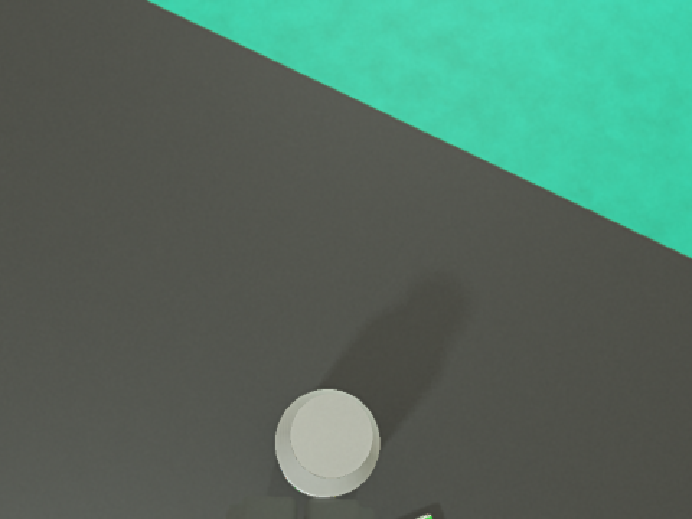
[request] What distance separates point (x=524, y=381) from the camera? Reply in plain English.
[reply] I'd estimate 40.5 cm.
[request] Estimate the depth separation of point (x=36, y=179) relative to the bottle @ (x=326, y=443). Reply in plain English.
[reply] About 14.1 cm further away.
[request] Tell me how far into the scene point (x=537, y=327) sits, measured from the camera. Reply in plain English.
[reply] About 41.4 cm.
